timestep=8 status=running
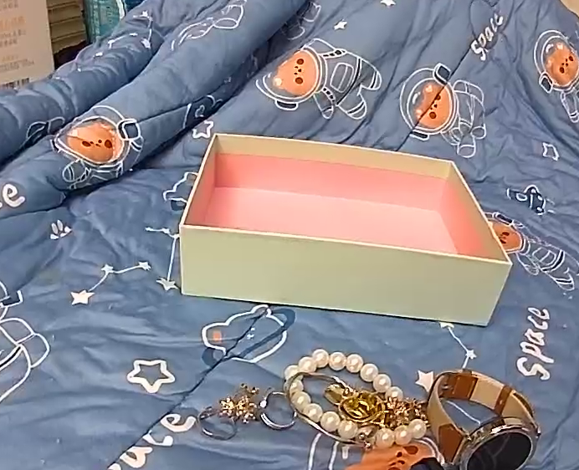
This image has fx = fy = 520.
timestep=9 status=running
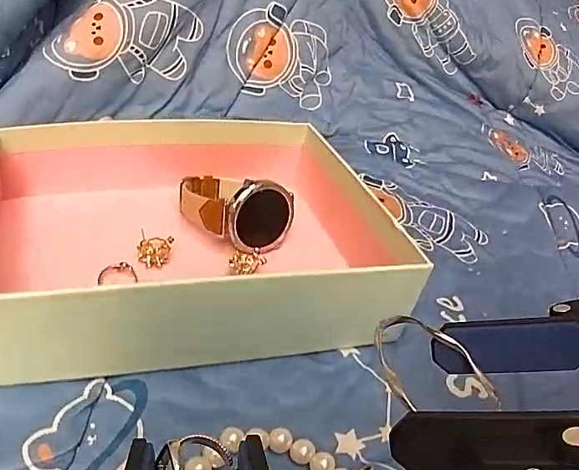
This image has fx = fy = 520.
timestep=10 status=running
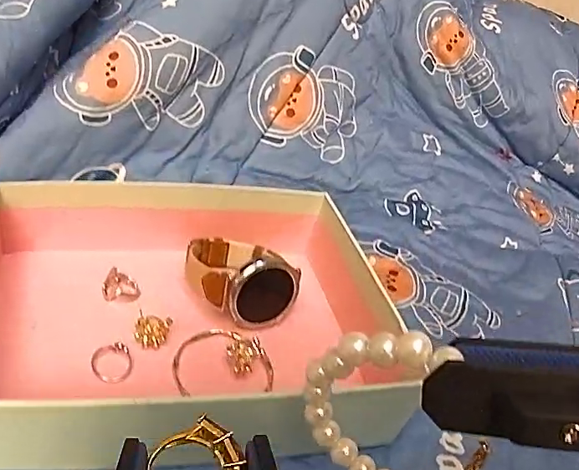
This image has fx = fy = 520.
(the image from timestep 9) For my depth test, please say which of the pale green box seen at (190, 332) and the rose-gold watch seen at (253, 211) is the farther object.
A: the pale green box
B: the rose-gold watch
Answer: B: the rose-gold watch
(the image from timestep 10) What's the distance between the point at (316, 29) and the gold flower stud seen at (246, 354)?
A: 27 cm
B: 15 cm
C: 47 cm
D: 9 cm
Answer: A: 27 cm
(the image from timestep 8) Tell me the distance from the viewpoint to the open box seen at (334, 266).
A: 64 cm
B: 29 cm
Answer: B: 29 cm
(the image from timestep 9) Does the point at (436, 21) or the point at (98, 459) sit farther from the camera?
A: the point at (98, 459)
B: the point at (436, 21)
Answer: B: the point at (436, 21)
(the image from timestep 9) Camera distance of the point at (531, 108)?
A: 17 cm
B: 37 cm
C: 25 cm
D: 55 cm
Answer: D: 55 cm
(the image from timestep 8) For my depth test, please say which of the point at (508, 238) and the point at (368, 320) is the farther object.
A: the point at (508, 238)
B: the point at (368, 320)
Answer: A: the point at (508, 238)
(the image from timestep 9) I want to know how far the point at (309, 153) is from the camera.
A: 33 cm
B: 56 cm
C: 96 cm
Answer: A: 33 cm
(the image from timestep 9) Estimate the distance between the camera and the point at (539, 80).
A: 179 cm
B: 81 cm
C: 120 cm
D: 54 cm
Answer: D: 54 cm
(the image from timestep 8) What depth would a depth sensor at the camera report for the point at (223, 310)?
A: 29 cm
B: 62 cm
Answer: A: 29 cm
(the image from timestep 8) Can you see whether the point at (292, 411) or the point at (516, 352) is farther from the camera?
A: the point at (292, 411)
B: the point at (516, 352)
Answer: B: the point at (516, 352)
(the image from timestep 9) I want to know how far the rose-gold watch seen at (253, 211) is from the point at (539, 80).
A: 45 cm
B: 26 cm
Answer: A: 45 cm
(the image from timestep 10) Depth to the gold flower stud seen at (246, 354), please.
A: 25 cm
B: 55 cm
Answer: A: 25 cm
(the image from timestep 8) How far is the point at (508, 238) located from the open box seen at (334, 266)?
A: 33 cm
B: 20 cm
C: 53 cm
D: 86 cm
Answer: B: 20 cm
